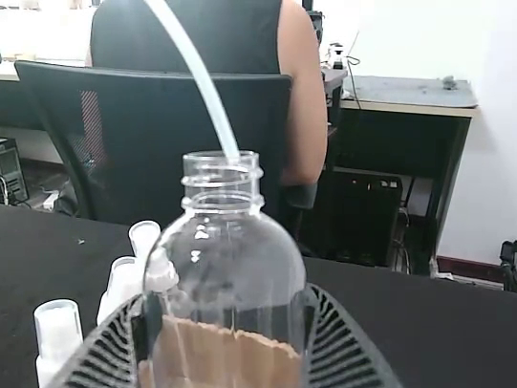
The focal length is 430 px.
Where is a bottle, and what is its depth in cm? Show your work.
Pixel: (226, 319)
Opposite edges: (144, 305), (301, 305)
Span in the image = 301 - 144 = 157 px
Actual span ~ 4.2 cm
Distance from the camera = focal length * actual span / span in the image = 430 * 4.2 / 157 = 11.5 cm
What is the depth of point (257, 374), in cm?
11.6
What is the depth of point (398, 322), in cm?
38.2
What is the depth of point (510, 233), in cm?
143.7
